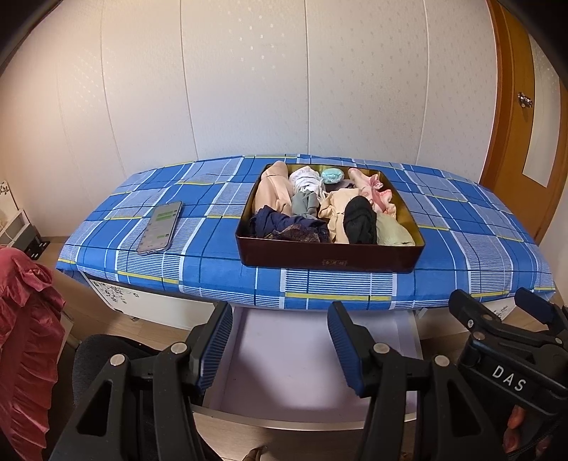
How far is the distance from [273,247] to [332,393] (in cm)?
35.4

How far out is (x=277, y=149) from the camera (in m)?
0.724

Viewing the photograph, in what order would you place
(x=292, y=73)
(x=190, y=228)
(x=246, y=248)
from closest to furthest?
(x=246, y=248) < (x=190, y=228) < (x=292, y=73)

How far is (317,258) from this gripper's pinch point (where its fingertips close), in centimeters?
17.5

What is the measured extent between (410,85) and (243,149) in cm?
65.1

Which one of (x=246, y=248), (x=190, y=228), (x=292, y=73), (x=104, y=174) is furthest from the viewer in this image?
(x=104, y=174)

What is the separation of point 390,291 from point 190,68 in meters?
0.882

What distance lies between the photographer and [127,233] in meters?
0.395

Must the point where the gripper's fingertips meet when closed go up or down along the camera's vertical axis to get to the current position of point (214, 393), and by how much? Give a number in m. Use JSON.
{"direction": "down", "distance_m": 0.273}

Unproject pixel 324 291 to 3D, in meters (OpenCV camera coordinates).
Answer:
(0.064, 0.069, 0.309)

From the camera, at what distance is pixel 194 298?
351 mm

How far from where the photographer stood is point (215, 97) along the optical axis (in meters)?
0.614

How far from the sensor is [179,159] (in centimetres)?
77.6

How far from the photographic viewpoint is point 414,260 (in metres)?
0.279

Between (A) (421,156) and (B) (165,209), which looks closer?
(B) (165,209)

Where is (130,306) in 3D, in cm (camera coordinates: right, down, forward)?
(-46.0, 19.2, 53.7)

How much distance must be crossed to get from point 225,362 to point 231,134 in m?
0.718

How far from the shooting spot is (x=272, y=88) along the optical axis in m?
0.583

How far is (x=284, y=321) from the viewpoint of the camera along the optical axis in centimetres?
53.5

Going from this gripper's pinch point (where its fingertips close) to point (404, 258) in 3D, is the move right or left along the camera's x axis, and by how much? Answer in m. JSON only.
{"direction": "right", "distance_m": 0.178}

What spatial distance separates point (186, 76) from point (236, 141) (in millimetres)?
333

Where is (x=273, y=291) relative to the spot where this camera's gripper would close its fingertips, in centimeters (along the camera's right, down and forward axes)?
(-1.0, 3.5, 18.8)

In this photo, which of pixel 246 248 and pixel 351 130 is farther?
pixel 351 130

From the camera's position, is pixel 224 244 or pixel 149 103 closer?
pixel 224 244

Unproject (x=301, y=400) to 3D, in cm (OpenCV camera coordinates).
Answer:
(4.5, 33.1, 37.6)

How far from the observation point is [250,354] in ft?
1.532

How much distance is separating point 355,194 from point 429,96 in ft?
1.947
